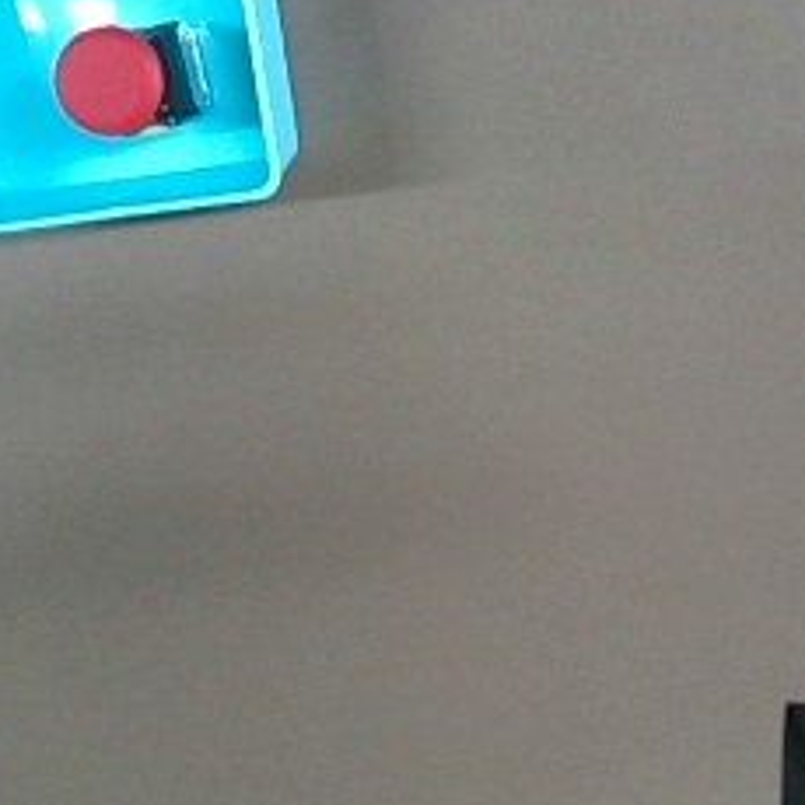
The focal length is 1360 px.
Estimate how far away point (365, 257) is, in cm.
56.2
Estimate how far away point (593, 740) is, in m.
0.586
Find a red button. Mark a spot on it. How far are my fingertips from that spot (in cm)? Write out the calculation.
Where the fingertips would meet: at (391, 741), depth ≈ 16.4 cm
Red button: at (110, 89), depth ≈ 48.9 cm
Forward = object depth - fingertip depth = 48.9 - 16.4 = 32.5 cm
Right of the fingertips ≈ -12.2 cm
Down from the fingertips ≈ -11.2 cm
Distance = sqrt(forward^2 + right^2 + down^2) = sqrt(32.5^2 + (-12.2)^2 + (-11.2)^2) = 36.5 cm
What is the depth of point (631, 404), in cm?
56.3
